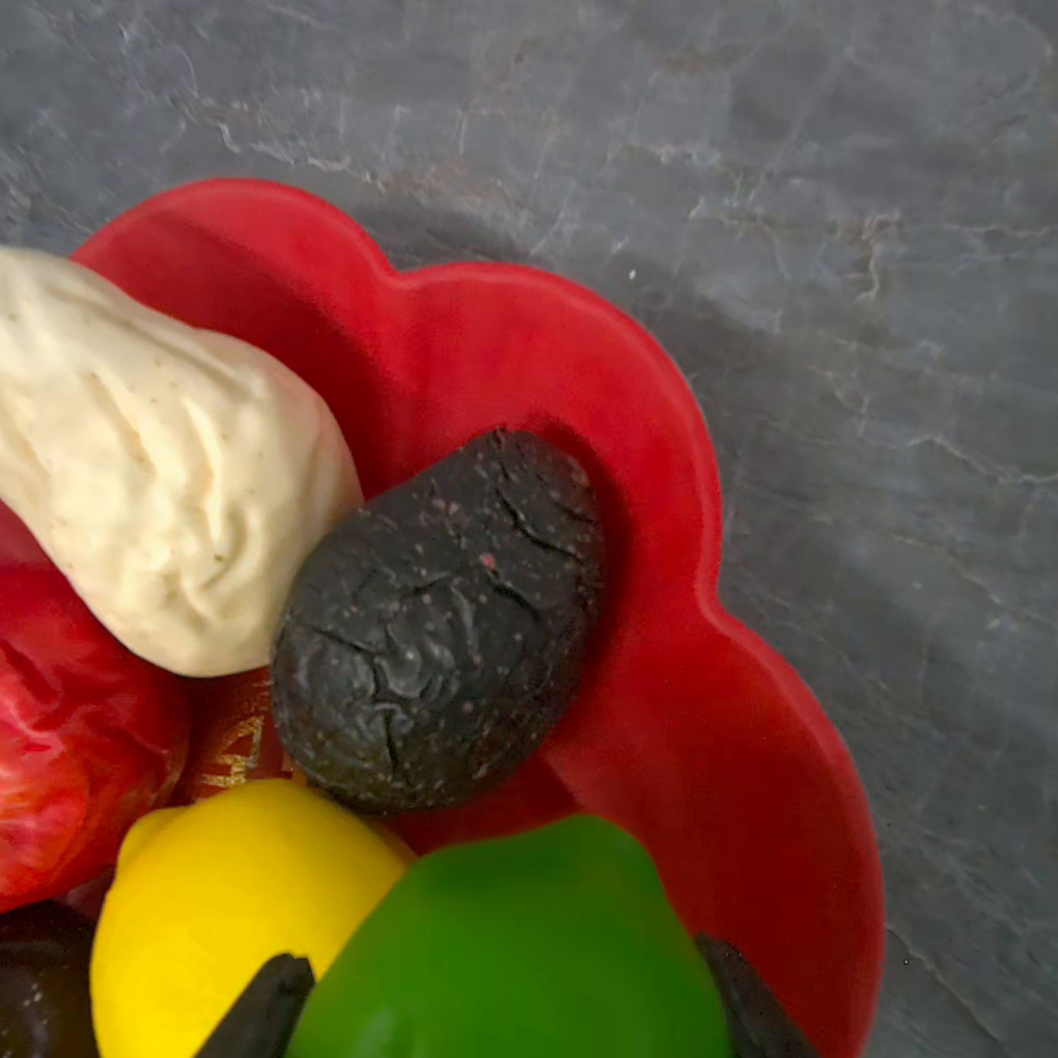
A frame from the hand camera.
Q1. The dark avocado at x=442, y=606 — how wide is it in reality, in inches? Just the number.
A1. 2.7

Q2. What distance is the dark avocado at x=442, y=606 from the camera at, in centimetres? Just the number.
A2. 12.1

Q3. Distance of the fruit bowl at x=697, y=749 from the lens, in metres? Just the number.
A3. 0.129

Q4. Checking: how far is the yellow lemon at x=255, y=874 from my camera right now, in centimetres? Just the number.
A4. 11.8

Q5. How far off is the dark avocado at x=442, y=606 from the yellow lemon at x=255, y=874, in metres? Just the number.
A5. 0.053

